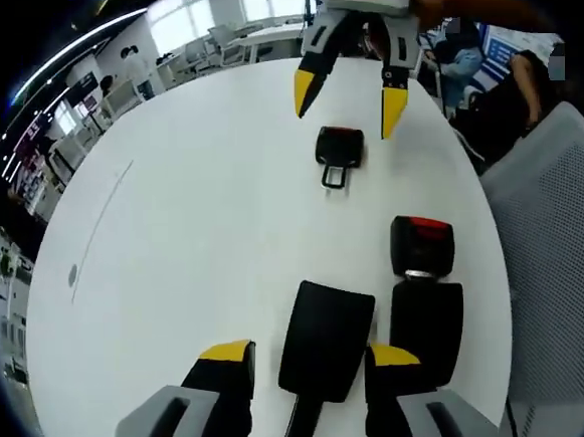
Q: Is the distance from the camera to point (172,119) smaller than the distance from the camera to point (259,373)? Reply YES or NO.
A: NO.
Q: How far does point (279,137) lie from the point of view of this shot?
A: About 11 inches.
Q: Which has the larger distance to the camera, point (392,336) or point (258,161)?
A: Point (258,161).
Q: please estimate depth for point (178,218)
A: About 9 inches.
